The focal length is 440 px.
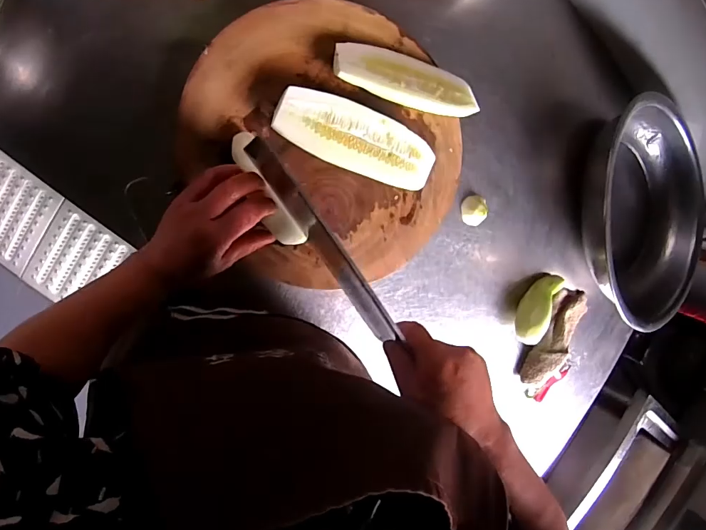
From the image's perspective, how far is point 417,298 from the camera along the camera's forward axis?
588 mm

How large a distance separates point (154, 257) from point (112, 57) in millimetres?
249

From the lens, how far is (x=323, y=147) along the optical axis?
428mm

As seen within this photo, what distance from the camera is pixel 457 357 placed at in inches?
13.39

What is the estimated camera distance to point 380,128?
444 millimetres

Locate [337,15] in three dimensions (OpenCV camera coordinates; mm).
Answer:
(-5, -279, 438)

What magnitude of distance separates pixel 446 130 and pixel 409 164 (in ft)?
0.316

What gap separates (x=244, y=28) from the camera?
0.403 meters

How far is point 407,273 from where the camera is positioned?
0.577 m

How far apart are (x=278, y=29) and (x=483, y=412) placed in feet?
1.383

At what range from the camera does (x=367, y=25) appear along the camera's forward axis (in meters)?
0.454

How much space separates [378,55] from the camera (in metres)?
0.443

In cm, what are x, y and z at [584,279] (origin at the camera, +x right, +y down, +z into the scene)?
(42.8, 2.6, 72.2)

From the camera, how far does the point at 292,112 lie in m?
0.410

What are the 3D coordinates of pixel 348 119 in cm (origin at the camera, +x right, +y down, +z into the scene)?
(-0.1, -14.8, 43.2)

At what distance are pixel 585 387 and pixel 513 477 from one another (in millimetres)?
594

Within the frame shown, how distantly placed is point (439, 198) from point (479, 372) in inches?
9.44

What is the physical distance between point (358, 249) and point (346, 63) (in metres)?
0.205
